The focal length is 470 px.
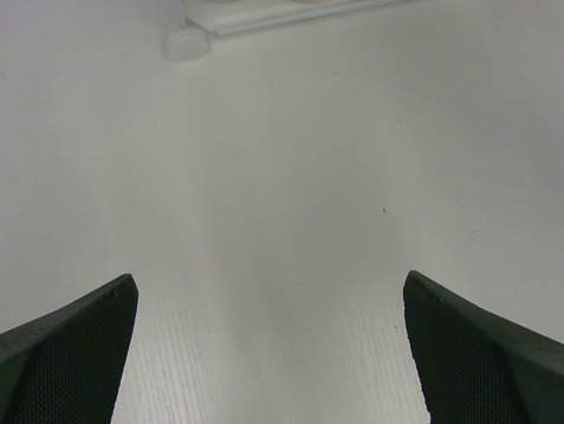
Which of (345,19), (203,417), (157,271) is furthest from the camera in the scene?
(345,19)

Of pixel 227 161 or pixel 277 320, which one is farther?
pixel 227 161

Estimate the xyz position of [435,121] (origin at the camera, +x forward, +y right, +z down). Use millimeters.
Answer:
(429, 140, -83)

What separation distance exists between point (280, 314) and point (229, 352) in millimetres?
50

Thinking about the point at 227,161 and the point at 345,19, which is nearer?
the point at 227,161

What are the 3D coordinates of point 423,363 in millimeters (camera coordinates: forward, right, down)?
(127, 39, 41)

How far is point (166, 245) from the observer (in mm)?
381

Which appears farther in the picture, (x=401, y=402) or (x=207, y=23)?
(x=207, y=23)

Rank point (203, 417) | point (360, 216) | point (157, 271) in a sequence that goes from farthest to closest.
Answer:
point (360, 216)
point (157, 271)
point (203, 417)

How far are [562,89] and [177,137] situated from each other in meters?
0.365

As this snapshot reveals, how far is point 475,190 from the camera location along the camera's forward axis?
41.6 cm

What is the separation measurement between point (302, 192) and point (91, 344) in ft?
0.990

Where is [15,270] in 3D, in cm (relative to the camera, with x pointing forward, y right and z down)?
(36.6, -21.5, 4.7)

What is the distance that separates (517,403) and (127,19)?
446mm

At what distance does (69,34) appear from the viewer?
41.9cm

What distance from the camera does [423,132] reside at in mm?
425

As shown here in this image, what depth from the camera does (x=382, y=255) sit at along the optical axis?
0.394 metres

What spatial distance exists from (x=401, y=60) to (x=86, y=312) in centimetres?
40.3

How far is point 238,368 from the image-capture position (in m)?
0.362

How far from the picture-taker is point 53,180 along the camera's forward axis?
386 millimetres

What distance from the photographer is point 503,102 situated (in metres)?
0.439

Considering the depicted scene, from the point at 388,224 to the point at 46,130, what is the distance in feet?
1.003

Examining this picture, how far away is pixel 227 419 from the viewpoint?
352mm
